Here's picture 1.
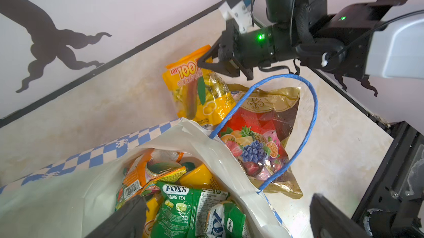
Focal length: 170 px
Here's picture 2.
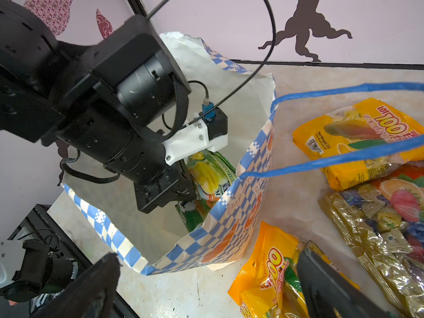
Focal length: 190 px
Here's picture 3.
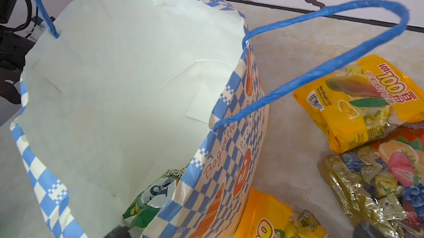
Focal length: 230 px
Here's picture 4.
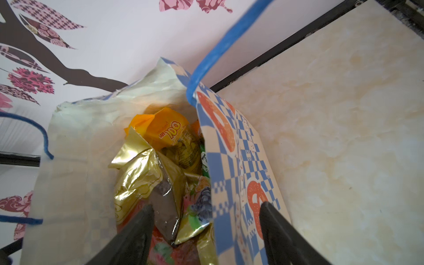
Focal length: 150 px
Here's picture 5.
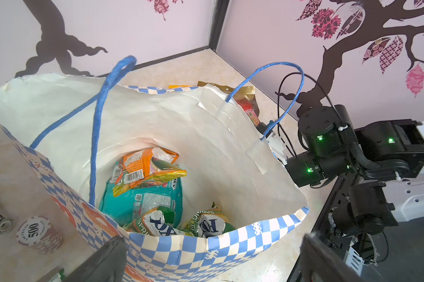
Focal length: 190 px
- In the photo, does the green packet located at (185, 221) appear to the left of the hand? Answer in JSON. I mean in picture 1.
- {"estimate": true}
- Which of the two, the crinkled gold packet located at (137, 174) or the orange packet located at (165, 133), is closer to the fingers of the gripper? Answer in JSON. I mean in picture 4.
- {"estimate": "crinkled gold packet"}
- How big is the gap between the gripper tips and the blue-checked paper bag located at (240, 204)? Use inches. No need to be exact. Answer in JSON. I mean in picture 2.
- {"estimate_in": 4}
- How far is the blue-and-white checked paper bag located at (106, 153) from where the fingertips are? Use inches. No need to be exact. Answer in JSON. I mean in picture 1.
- {"estimate_in": 6}
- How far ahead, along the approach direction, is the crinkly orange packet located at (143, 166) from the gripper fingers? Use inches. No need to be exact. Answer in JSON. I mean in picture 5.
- {"estimate_in": 9}
